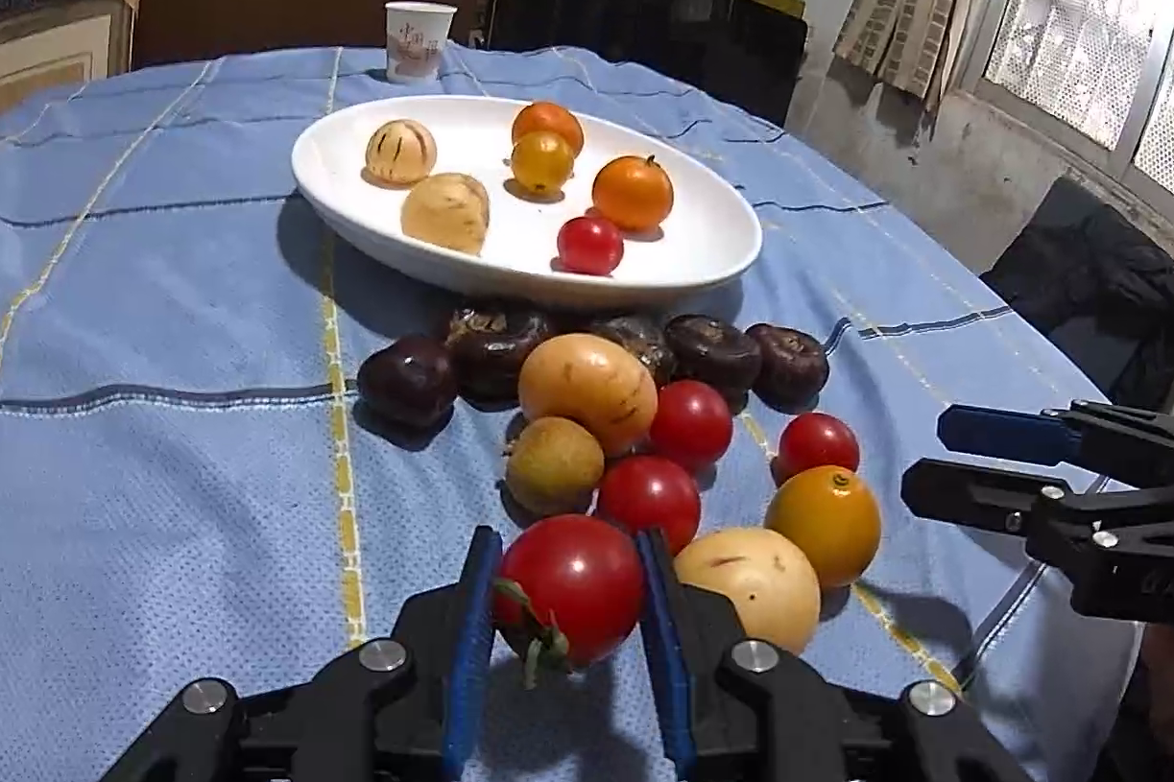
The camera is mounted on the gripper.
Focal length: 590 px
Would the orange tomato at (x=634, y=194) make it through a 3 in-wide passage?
yes
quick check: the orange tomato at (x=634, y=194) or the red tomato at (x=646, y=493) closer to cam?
the red tomato
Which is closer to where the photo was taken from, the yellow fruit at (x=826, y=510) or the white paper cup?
the yellow fruit
